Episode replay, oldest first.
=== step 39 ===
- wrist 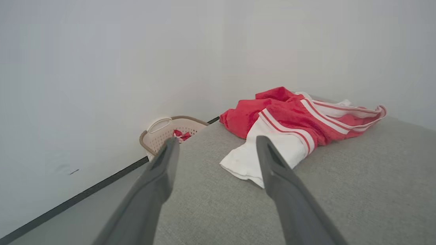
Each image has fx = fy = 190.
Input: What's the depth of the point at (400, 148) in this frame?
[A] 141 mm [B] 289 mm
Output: [B]
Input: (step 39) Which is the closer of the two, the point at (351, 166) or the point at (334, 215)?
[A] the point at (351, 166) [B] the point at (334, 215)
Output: [B]
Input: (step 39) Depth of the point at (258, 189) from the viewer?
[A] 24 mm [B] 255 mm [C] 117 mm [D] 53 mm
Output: [B]
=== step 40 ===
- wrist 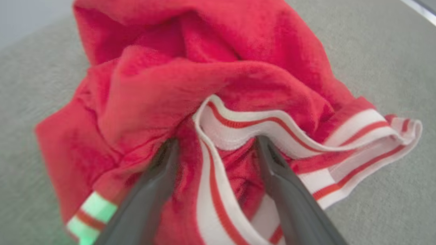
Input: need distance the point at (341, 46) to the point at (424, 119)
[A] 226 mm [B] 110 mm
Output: [B]
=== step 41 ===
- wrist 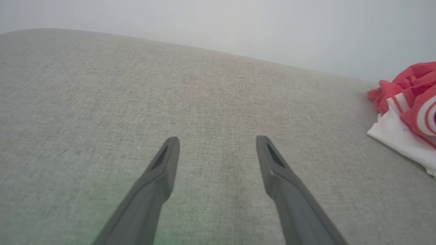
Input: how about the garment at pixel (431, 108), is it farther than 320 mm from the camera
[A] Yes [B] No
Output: [B]
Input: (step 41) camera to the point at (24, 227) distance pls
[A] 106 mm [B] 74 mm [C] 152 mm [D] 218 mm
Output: [A]
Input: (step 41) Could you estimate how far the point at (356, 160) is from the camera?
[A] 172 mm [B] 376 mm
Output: [A]
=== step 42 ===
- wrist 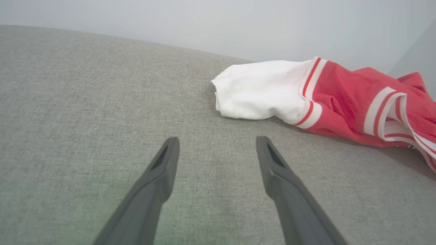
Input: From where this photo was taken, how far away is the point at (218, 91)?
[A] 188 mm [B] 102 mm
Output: [A]
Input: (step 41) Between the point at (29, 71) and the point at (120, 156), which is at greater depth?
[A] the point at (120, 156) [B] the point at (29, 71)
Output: [B]
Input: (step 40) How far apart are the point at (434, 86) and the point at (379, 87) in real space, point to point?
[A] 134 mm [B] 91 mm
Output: [B]
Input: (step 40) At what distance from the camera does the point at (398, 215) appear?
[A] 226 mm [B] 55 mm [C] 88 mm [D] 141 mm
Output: [D]
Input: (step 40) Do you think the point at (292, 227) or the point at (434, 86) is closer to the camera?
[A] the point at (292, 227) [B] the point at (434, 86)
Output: [A]
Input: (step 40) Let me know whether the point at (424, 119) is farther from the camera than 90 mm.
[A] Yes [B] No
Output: [A]
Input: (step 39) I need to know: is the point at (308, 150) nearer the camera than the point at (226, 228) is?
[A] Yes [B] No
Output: [B]
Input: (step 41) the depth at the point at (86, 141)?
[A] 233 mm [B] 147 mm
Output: [B]
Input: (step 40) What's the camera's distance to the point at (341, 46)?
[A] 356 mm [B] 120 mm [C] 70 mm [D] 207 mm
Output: [D]
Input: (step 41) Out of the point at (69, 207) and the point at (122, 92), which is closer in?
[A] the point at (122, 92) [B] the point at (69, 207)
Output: [B]
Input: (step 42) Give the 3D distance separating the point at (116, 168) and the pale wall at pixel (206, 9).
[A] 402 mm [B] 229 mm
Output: [A]
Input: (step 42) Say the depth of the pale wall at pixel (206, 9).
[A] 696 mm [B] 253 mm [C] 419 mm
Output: [C]
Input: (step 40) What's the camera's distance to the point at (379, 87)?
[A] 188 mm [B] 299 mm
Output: [A]
